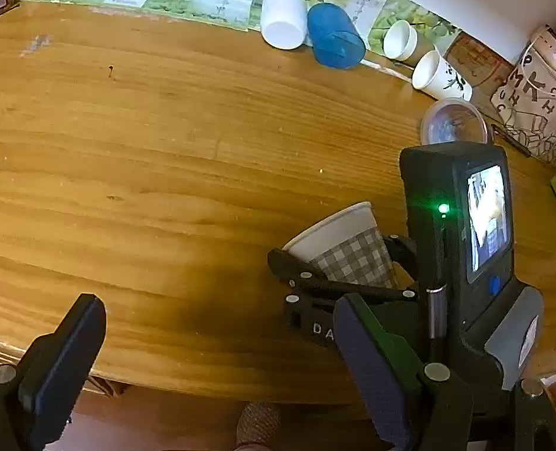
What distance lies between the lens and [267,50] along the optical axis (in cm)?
43.3

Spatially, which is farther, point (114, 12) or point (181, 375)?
point (114, 12)

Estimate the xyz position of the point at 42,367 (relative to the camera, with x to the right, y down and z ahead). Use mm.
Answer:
(-54, 35, 68)

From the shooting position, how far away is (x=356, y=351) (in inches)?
4.09

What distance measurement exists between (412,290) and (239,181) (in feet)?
0.57

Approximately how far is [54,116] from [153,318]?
0.676 feet

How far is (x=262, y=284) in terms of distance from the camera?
10.22 inches

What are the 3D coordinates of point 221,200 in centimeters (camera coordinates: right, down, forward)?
(-4.5, -2.0, 28.5)

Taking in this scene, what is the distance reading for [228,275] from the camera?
25.4cm

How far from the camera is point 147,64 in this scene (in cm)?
34.6

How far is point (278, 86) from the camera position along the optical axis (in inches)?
15.53

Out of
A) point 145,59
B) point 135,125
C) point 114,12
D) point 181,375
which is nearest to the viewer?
point 181,375

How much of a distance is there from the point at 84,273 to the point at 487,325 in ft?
0.78

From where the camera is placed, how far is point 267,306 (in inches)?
9.94

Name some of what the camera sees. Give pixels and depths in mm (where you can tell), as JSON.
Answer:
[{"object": "clear lidded tub", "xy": [453, 122]}, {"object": "patterned bag", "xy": [542, 105]}, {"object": "white cup", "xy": [283, 17], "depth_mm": 406}, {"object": "blue cup", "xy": [335, 36], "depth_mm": 423}]

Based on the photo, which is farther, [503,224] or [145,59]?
[145,59]

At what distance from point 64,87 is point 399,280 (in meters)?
0.36

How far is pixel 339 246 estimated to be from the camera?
230 millimetres
